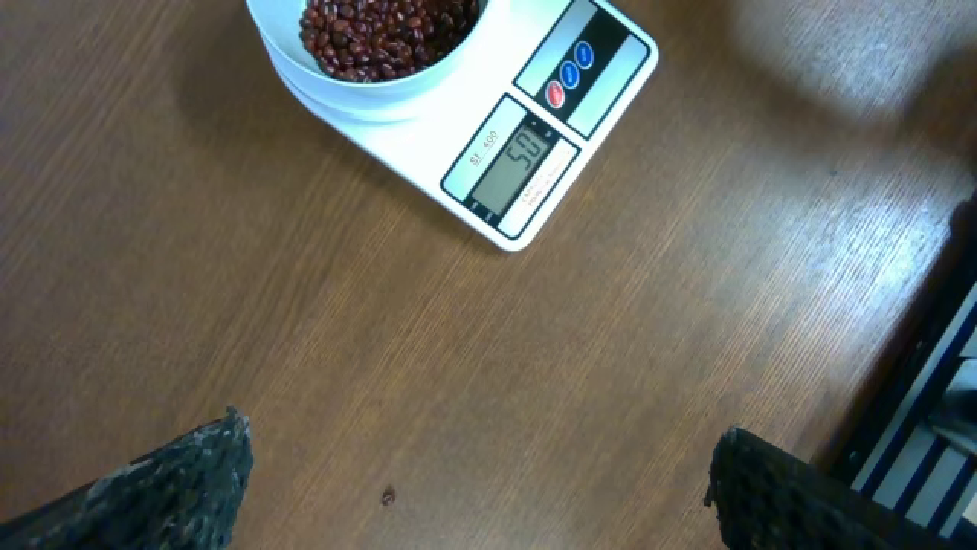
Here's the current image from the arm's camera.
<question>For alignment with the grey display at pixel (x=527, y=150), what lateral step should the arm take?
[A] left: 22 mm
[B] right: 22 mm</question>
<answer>B</answer>
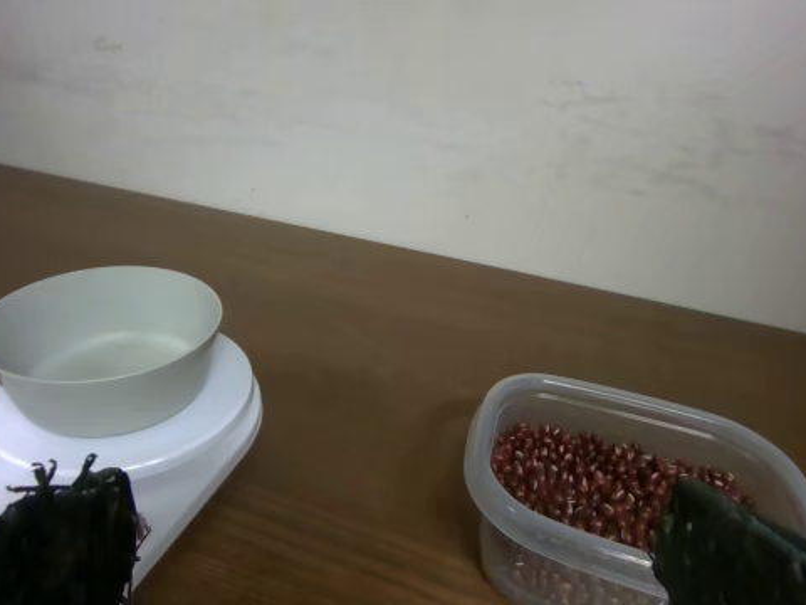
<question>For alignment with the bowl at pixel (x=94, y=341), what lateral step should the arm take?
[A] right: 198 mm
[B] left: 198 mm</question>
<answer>B</answer>
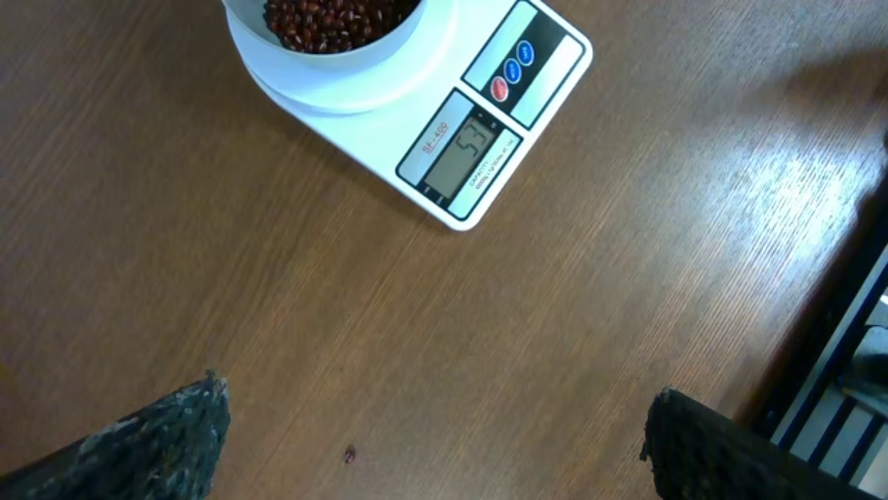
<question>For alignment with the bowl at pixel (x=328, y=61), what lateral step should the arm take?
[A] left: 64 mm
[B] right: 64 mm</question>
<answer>A</answer>
